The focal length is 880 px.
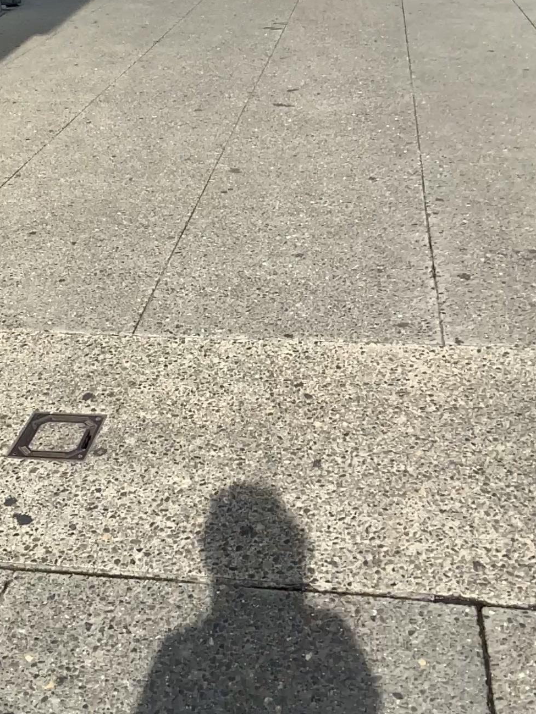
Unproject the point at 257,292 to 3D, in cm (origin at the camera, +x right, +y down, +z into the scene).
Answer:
(-4, -26, 352)

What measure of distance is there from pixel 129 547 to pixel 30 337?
1277 mm

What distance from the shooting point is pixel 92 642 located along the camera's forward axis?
1.97m

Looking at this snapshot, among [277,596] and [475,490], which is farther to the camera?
[475,490]

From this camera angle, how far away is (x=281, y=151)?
4890mm

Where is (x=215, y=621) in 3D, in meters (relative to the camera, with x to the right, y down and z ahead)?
(-0.12, 0.60, 2.02)

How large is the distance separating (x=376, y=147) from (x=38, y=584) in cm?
345

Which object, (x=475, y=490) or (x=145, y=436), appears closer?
(x=475, y=490)

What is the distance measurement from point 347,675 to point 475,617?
0.34 metres

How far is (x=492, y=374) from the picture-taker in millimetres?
2952

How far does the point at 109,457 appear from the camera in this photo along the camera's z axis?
2633 mm

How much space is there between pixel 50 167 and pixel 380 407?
2.89 meters

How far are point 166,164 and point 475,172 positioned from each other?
5.46 feet

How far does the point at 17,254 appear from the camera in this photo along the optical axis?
3.90 meters

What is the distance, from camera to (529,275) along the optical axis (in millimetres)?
3574

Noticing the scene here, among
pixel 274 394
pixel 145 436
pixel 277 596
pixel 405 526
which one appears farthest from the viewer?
pixel 274 394

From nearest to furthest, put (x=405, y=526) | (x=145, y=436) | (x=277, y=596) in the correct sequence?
(x=277, y=596) → (x=405, y=526) → (x=145, y=436)

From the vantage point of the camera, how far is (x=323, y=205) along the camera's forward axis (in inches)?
167

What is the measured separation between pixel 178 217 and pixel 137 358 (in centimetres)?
126

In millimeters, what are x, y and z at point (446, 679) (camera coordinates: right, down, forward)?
(372, 671, 1869)

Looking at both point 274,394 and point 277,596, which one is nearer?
point 277,596

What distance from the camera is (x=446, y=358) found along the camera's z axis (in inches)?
120

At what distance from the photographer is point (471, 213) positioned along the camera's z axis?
4.12m
